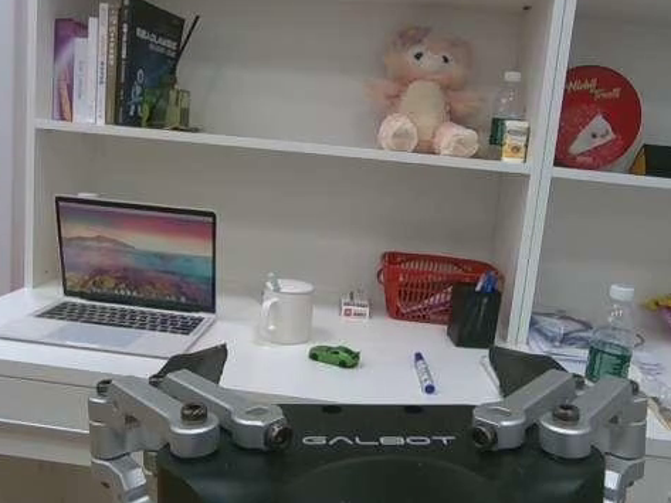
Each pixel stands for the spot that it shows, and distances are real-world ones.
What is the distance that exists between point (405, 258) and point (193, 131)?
21.74 inches

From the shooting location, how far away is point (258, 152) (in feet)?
4.213

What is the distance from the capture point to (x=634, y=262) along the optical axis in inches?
50.27

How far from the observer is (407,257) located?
129.4 cm

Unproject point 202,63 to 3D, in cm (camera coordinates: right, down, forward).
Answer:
(-30.8, -43.7, 126.5)

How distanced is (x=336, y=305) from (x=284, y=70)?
548 millimetres

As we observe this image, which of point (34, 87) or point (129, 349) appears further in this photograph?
point (34, 87)

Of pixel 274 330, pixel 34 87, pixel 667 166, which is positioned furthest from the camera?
pixel 667 166

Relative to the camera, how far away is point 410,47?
45.12 inches

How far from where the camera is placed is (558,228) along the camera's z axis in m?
1.276

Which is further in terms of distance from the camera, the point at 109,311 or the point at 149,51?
the point at 149,51

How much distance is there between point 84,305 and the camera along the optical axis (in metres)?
1.025

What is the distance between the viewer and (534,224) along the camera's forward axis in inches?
40.73

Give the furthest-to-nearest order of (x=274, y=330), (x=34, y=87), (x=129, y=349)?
(x=34, y=87), (x=274, y=330), (x=129, y=349)

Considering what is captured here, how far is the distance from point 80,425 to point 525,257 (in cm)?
80.3

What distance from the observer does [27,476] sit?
1.120 metres

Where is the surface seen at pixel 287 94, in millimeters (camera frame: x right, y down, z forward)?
(-110, -362, 1263)

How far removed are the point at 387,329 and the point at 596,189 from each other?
0.591 meters

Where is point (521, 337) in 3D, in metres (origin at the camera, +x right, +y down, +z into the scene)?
(0.359, 0.167, 1.078)

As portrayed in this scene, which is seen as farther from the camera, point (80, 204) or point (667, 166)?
point (667, 166)

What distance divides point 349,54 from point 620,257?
77.6 cm

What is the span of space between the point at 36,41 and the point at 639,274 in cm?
137.9

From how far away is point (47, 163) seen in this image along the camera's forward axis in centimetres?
113.1
